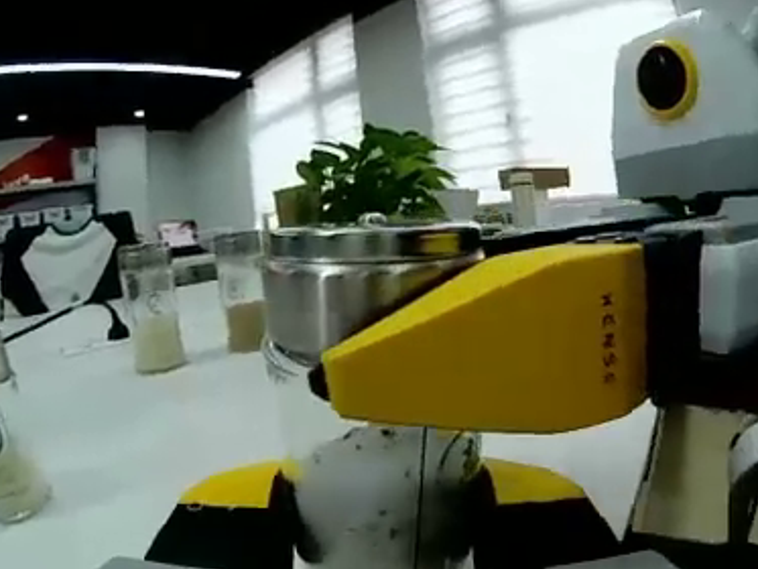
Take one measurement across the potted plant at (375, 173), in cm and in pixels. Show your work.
Actual size: about 38.6 cm
Edges: (299, 173), (452, 173)
Apparent size = 452 - 299 = 153 px
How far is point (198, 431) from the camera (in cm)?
23.5
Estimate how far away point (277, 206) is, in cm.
122.4
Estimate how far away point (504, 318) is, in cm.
5.3
